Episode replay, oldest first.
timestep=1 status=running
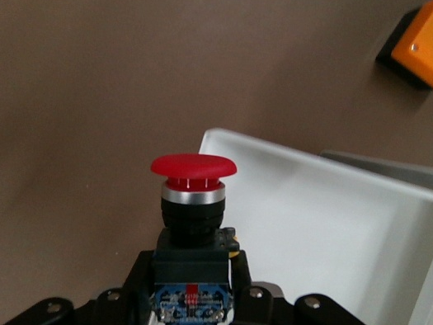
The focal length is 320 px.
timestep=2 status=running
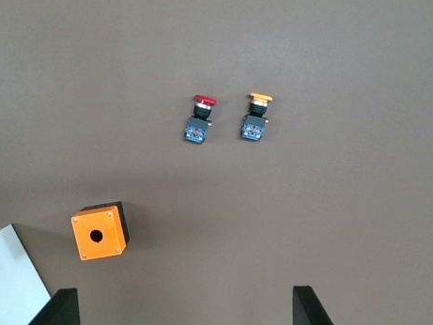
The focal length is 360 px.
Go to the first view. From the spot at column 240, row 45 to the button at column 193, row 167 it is 29.7 cm.
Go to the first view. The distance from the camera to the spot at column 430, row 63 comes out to 35.0 cm.
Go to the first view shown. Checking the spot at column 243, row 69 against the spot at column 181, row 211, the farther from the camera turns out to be the spot at column 243, row 69.
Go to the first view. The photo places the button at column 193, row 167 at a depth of 13.3 cm.
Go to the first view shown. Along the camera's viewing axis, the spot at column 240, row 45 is 38.9 cm out.
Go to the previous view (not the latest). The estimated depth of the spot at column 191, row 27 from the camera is 38.1 cm.
